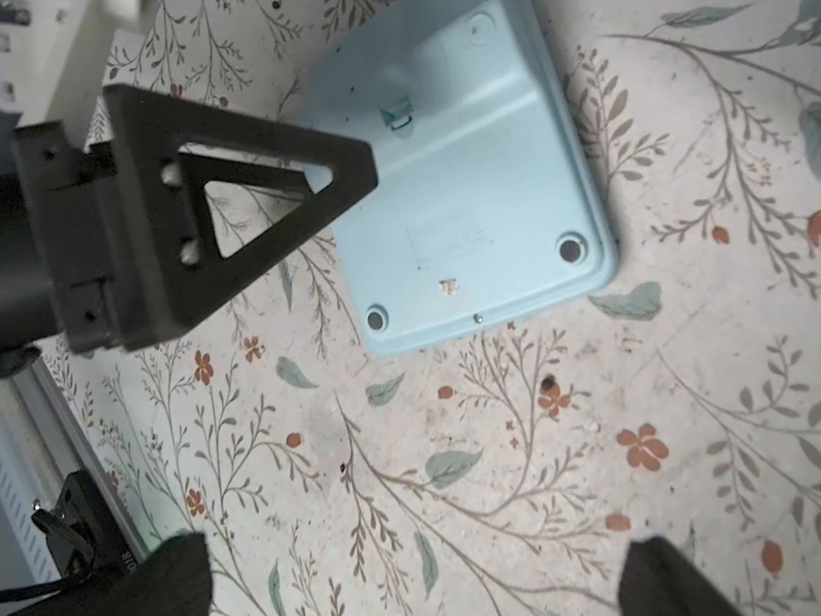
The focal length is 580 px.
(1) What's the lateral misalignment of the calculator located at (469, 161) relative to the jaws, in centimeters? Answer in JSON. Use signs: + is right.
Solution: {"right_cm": 1.8}
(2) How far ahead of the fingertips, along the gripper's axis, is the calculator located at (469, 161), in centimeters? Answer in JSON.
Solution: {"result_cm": 15.8}
